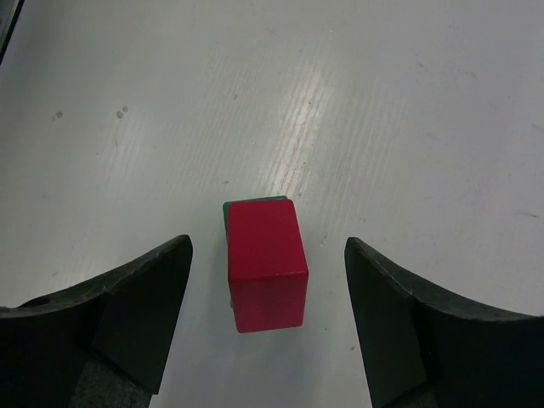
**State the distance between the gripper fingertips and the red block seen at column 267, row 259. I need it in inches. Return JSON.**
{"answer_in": 0.9}

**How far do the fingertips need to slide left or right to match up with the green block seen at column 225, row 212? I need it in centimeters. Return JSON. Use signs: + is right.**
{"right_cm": -1.9}

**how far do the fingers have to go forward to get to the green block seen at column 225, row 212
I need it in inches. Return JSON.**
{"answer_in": 0.5}

